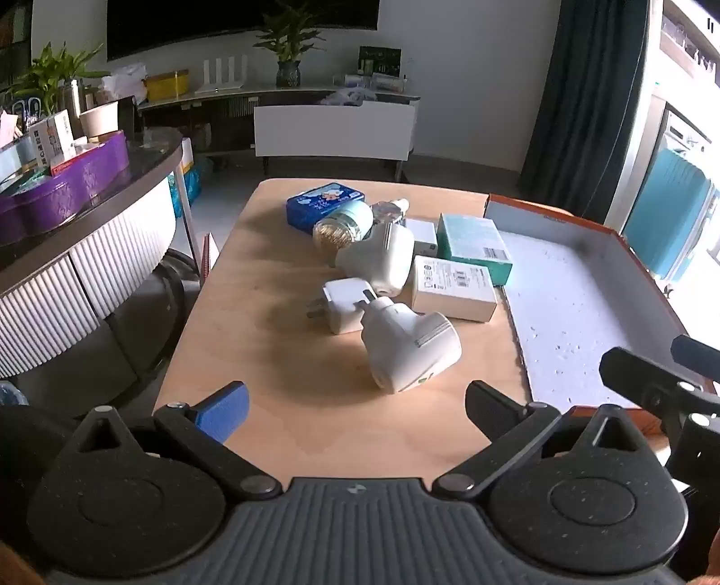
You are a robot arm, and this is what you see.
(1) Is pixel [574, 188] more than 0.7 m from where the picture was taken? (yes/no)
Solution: yes
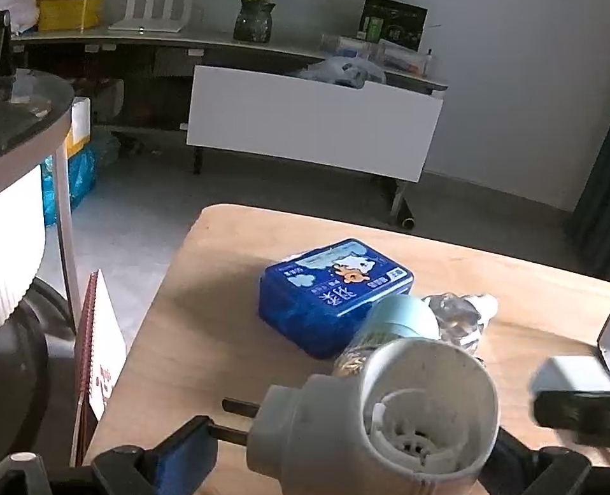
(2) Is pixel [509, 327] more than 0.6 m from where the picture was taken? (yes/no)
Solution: no
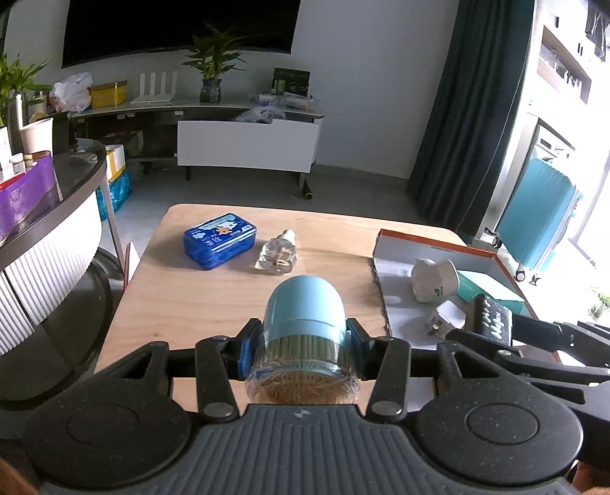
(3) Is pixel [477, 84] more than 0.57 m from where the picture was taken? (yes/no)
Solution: yes
